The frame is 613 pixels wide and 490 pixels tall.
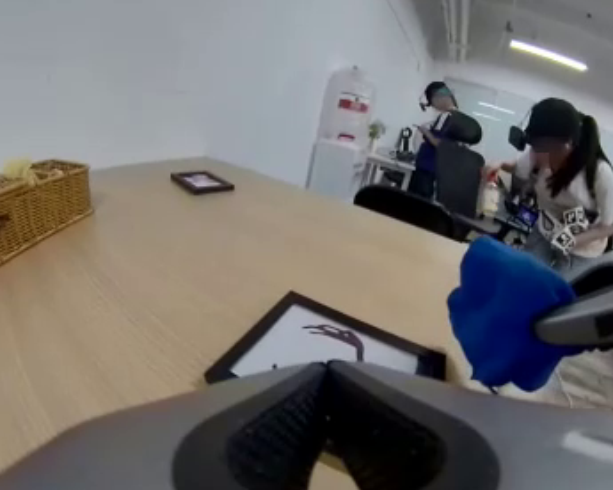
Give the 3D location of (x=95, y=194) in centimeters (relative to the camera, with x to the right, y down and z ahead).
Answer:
(-47.2, -10.9, 50.7)

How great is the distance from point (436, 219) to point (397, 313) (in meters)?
0.698

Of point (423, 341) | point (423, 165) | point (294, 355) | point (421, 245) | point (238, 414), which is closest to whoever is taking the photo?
point (238, 414)

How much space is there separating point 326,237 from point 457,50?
524.3 centimetres

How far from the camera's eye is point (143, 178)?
65.0 centimetres

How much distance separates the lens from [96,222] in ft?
1.335

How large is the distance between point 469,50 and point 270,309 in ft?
18.699

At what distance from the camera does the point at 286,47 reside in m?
1.110

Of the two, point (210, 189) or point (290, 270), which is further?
point (210, 189)

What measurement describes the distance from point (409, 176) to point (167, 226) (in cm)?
208.7

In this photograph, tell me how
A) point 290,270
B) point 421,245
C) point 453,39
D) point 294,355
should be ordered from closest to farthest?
point 294,355 < point 290,270 < point 421,245 < point 453,39

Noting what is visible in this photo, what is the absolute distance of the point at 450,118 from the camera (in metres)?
1.336

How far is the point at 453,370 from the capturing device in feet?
0.866

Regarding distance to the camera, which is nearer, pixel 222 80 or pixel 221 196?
pixel 221 196

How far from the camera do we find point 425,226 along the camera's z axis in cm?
96.4

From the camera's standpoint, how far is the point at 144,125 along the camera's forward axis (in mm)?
733

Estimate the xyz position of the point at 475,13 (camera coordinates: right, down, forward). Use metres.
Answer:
(2.756, -3.810, 3.067)

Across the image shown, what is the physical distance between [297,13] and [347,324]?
1445 mm

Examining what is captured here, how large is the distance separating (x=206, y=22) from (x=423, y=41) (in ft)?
12.551

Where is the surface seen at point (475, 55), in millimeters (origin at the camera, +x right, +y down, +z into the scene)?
(3000, -3376, 3659)

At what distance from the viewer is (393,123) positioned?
3.092 m

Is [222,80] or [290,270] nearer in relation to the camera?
[290,270]

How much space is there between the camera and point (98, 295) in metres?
0.268
